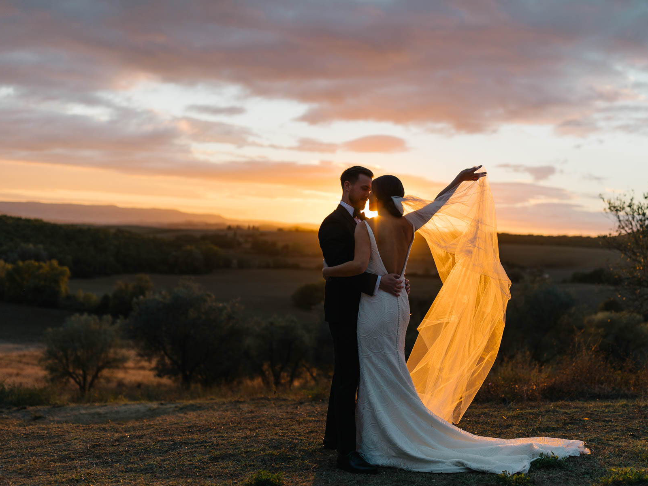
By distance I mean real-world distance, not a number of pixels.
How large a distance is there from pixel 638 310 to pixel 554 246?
6056 cm

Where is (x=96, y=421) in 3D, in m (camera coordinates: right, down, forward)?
(-3.49, 2.74, 7.77)

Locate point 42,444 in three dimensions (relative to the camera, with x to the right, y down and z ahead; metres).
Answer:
(-3.31, 2.37, 5.96)

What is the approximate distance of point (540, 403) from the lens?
7.05 meters

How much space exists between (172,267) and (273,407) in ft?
236

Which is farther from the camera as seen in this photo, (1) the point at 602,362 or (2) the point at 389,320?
(1) the point at 602,362

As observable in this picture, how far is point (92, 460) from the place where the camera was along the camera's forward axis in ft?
17.1

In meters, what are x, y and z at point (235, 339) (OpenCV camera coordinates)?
(-5.22, 5.73, 29.64)

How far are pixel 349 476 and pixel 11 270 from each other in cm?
5754

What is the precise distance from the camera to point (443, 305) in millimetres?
5369

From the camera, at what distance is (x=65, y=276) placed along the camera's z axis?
56359mm

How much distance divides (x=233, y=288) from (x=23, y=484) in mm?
60815

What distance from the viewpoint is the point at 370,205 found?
4868 millimetres

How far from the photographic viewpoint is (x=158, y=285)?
62.8 meters

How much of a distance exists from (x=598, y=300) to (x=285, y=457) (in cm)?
4449

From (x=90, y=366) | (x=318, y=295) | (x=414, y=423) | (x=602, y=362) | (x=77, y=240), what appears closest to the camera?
(x=414, y=423)

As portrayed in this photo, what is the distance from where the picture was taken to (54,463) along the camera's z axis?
5.19 metres

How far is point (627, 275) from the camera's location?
11954 mm

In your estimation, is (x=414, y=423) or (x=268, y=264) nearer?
(x=414, y=423)

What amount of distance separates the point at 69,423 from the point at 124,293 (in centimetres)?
4975

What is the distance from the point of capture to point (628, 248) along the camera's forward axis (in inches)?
469

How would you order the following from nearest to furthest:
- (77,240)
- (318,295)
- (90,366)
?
1. (90,366)
2. (318,295)
3. (77,240)

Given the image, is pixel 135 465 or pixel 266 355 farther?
pixel 266 355
